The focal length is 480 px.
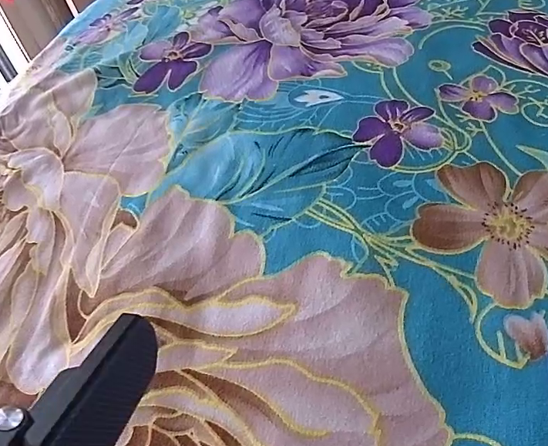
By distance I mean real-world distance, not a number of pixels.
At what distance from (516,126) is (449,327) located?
116 mm

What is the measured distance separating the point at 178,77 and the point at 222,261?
18.0 cm

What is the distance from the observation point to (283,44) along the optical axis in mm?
325

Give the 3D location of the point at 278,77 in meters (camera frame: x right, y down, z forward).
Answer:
(0.002, -0.094, 0.299)

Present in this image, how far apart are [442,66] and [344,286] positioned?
0.514ft

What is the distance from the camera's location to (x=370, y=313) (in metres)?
0.177

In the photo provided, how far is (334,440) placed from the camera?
152 millimetres

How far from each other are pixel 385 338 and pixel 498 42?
0.691 ft

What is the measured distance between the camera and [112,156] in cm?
29.4

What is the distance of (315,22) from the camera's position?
33.3cm

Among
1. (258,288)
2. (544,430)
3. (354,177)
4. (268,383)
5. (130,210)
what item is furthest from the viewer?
(130,210)

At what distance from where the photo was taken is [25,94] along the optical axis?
0.375 meters

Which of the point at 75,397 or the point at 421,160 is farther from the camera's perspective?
the point at 421,160

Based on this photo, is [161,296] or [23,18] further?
[23,18]

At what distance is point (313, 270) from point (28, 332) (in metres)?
0.160

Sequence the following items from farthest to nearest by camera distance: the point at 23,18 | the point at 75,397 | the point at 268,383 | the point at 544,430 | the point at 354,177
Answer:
the point at 23,18, the point at 354,177, the point at 268,383, the point at 544,430, the point at 75,397

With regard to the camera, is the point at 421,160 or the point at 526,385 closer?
the point at 526,385

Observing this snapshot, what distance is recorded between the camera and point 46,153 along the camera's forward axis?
0.321 metres

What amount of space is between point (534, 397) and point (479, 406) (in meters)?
0.020

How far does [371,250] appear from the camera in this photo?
0.633 ft

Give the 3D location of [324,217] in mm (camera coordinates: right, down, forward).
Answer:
(22, -2, 211)

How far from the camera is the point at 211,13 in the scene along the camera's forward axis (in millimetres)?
389

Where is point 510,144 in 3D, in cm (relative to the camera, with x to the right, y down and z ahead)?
(11.4, -3.7, 20.6)
